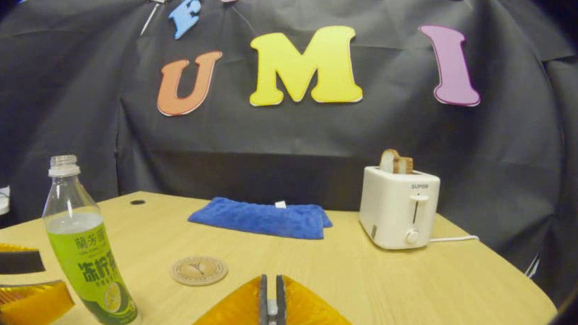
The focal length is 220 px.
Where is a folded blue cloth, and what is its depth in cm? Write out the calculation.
Pixel: (258, 216)
Edges: (196, 211), (332, 224)
Span in the image = sqrt((332 - 196)^2 + (224 - 211)^2) = 137 px
Real span: about 35.6 cm
Distance = focal length * real span / span in the image = 220 * 35.6 / 137 = 57.2 cm
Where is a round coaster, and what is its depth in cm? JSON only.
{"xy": [199, 269], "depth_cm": 30.3}
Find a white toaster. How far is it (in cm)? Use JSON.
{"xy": [399, 206], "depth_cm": 35.3}
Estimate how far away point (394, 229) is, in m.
0.360
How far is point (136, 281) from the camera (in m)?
0.247
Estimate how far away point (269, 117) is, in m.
0.655
